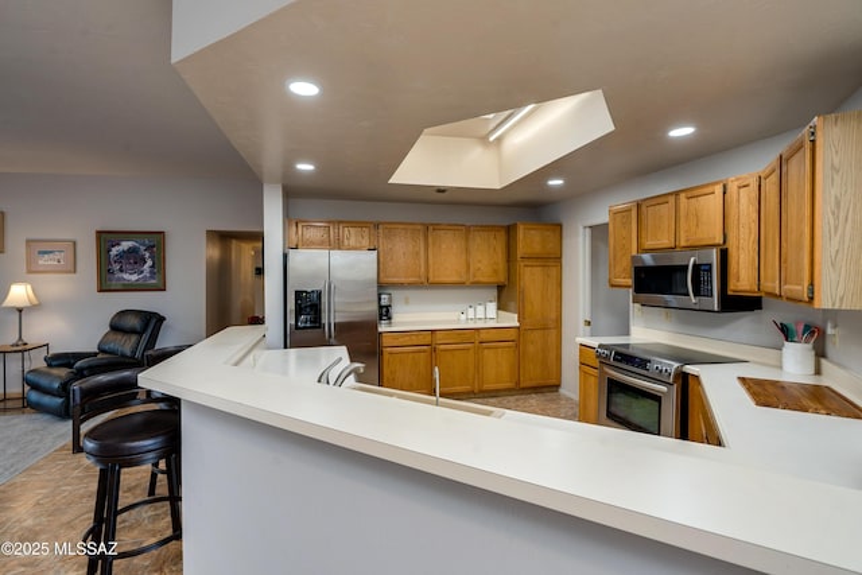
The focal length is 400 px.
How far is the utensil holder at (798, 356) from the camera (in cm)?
235.5
